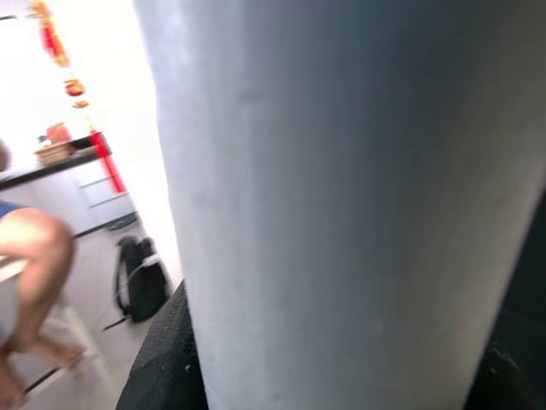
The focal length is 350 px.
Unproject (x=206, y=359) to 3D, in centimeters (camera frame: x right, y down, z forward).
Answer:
(-1.2, 2.8, 6.3)

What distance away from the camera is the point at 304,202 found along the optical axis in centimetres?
4.7

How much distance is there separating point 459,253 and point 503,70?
0.082 feet

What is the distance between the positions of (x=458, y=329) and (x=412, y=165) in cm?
3.2

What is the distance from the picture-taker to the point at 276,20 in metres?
0.040

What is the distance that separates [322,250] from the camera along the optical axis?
0.049m

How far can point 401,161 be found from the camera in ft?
0.142

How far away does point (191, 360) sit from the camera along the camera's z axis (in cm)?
6.3

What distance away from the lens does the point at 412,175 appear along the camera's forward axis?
0.044m

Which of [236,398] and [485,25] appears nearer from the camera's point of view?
[485,25]

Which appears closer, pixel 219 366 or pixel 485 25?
pixel 485 25

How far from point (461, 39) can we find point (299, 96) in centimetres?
2.0

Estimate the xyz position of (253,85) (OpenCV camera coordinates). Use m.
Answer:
(-0.002, -0.015, 0.044)

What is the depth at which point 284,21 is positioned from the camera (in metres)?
0.040

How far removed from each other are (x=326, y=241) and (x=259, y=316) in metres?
0.018

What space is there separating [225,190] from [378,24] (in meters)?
0.029

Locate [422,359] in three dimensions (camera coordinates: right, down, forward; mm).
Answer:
(25, 26, 57)

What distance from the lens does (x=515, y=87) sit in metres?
0.044

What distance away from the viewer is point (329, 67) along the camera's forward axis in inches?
1.62
